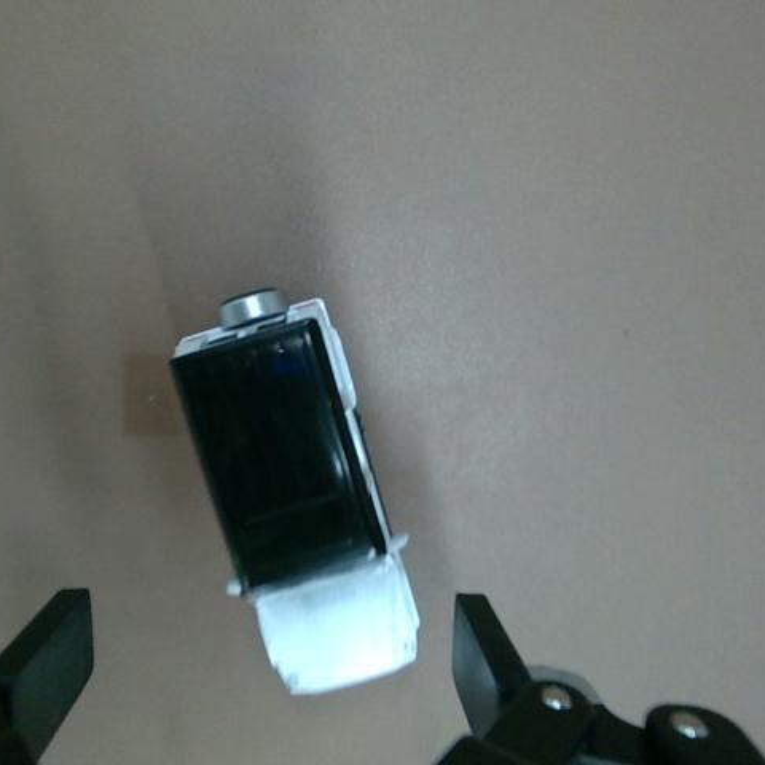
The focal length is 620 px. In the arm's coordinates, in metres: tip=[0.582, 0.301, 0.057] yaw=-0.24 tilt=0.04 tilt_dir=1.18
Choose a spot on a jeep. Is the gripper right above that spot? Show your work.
Jeep: pixel (295, 507)
Spot straight below the gripper: (280, 593)
Gap right in the picture ≈ 0.004 m
Gap up in the picture ≈ 0.026 m
Picture right, in the arm's axes = (cos(yaw), sin(yaw)) = (cos(-0.24), sin(-0.24)) = (0.971, -0.238)
Picture up, in the arm's axes = (-sin(yaw), cos(yaw)) = (0.238, 0.971)
Move = gap right × picture right + gap up × picture up = 0.004 × (0.971, -0.238) + 0.026 × (0.238, 0.971) = (0.010, 0.024) m
Target = tip + move = (0.582, 0.301) + (0.010, 0.024) = (0.592, 0.325) m
Length of the move = √(0.010² + 0.024²) = 0.026 m
Lined up (within 0.02 m)? 0.026 ≥ 0.02, so no
